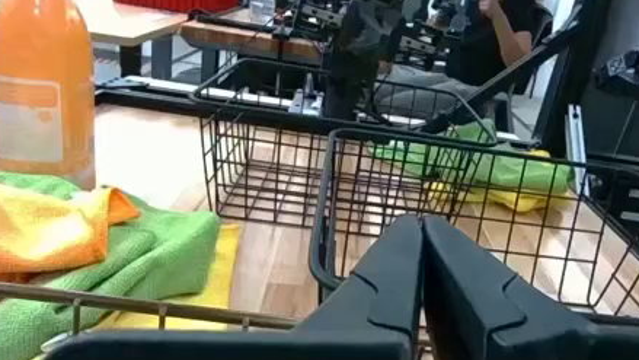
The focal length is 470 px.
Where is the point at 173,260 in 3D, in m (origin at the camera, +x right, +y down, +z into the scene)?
(-0.102, 0.057, 0.357)

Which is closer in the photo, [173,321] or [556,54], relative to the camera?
[173,321]

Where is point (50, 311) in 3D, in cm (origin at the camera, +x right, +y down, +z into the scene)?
(-14.9, 7.3, 28.8)

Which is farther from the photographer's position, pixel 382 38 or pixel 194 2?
pixel 194 2

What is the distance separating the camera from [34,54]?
0.42m

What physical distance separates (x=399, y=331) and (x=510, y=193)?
0.57 m

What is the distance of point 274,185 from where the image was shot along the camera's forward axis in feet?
1.93

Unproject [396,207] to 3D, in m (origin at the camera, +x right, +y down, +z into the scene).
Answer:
(0.090, 0.032, 0.541)

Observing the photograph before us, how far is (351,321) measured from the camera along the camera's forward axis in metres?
0.06

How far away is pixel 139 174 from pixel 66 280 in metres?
0.28

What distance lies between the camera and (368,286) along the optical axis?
0.231ft

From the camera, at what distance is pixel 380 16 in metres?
0.55

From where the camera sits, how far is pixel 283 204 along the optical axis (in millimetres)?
542

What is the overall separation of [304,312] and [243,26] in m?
1.79

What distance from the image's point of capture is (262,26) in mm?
2027

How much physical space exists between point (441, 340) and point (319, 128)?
685 millimetres

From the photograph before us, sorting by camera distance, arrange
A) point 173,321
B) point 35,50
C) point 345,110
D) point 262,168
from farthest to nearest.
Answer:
1. point 345,110
2. point 262,168
3. point 35,50
4. point 173,321

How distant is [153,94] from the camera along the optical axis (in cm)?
84.1

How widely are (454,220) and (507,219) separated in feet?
0.25

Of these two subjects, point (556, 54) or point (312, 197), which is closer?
point (312, 197)

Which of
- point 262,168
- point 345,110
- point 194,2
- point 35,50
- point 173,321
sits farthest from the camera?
point 194,2

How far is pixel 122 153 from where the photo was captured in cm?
62.2

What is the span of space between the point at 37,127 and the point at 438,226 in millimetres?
448
